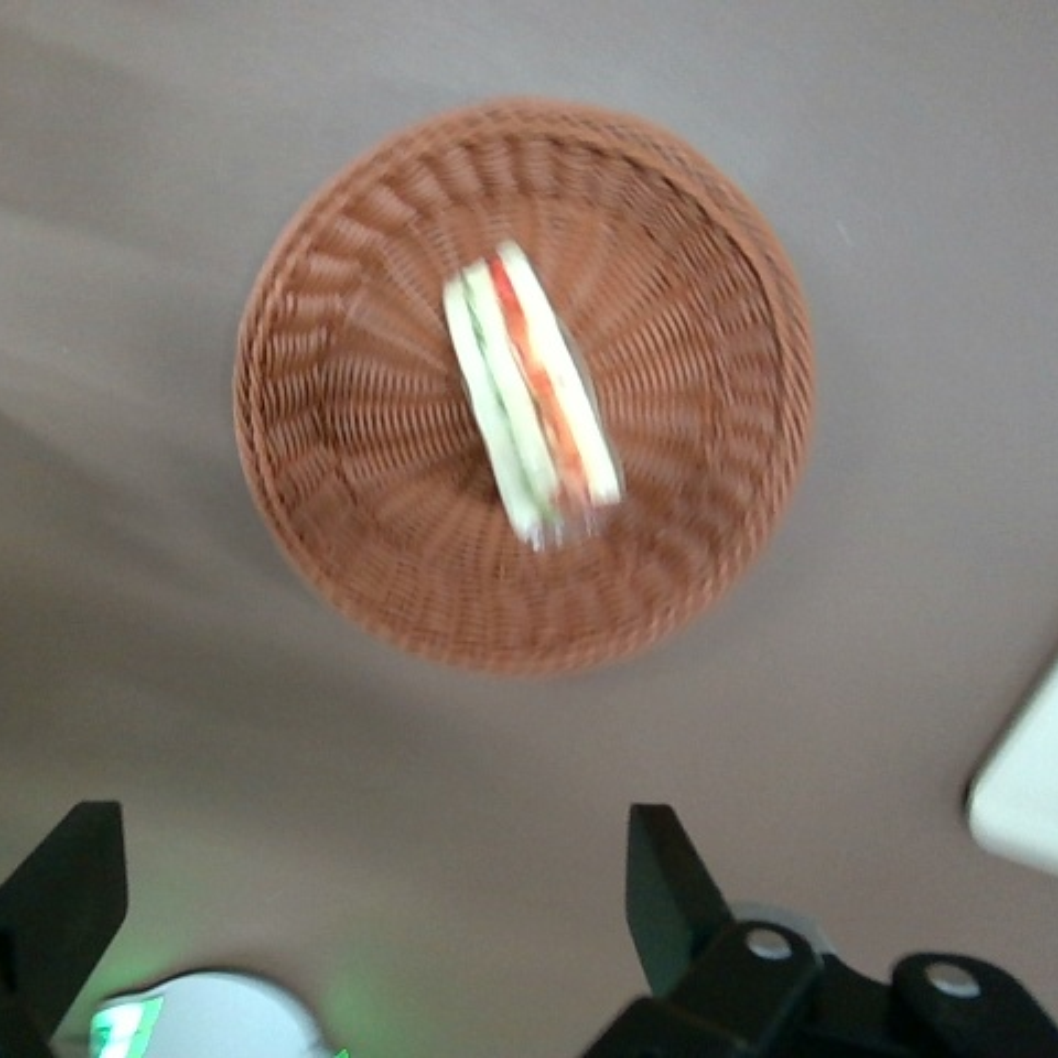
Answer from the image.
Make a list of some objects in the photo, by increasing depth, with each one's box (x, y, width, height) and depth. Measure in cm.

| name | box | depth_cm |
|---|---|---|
| wrapped sandwich | [443, 242, 181, 307] | 39.1 |
| brown wicker basket | [236, 99, 577, 575] | 48.9 |

